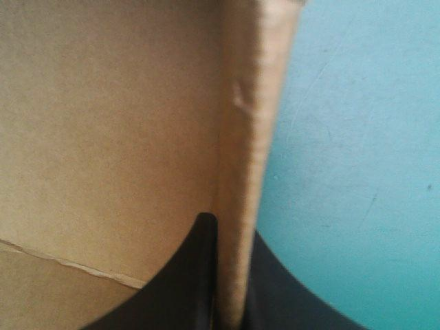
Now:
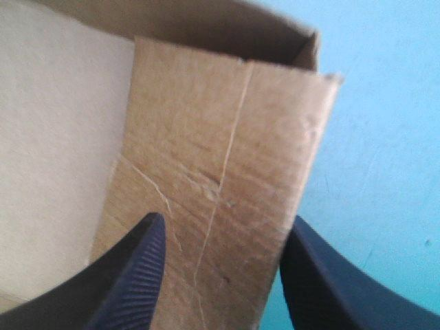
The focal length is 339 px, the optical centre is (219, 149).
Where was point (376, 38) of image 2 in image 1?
out of view
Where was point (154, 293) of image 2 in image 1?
on the gripper
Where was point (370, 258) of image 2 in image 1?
[374, 202]
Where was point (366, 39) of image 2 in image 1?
out of view
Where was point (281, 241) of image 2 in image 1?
moved
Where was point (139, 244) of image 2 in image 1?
on the gripper
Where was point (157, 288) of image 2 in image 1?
on the gripper
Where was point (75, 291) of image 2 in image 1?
on the gripper
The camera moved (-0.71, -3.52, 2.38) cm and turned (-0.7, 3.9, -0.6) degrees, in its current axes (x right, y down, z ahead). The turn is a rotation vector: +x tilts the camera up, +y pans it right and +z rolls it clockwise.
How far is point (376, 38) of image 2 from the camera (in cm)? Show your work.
Match in image 1: out of view, so can't triangulate
Depth ~ 19.9 cm
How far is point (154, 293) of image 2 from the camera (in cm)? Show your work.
Match in image 1: it moves with the camera, so can't triangulate
Depth ~ 10.7 cm
